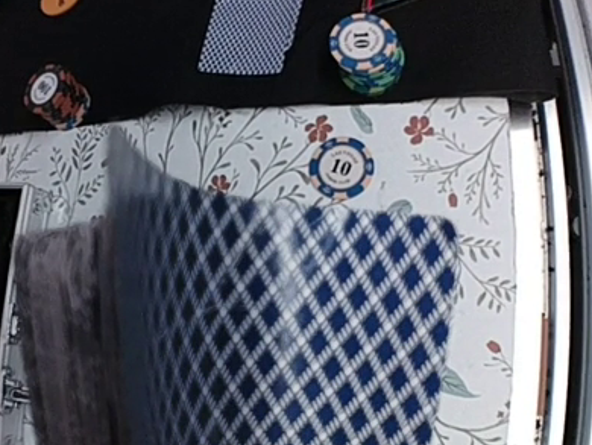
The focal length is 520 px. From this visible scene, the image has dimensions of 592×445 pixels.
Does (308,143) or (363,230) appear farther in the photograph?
(308,143)

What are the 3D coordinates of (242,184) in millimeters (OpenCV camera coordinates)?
(-34, -24, 328)

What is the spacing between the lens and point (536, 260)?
0.29 metres

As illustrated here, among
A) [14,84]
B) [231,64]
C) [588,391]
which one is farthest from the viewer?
[14,84]

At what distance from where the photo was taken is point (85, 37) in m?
0.39

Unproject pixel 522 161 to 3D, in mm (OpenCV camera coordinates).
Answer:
(144, -37, 305)

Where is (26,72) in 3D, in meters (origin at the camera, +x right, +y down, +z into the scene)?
(-0.236, -0.132, 0.399)

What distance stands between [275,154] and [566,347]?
0.716ft

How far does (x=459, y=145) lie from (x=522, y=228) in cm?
6.4

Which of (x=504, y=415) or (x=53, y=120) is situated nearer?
(x=504, y=415)

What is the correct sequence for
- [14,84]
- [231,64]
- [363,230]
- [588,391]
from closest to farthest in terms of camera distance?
[363,230]
[588,391]
[231,64]
[14,84]

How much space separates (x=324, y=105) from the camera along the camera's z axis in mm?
326

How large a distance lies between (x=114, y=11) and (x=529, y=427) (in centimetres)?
43.2

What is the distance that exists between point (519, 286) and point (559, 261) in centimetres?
3.2

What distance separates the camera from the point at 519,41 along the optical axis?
296mm

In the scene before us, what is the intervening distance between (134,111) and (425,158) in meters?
0.21

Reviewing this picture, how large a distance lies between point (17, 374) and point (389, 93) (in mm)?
316

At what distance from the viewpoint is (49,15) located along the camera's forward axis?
410mm

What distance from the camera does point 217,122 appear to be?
1.125 ft

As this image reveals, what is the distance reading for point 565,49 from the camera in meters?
0.30

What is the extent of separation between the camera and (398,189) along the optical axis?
11.96 inches

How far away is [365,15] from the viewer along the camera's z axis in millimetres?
300
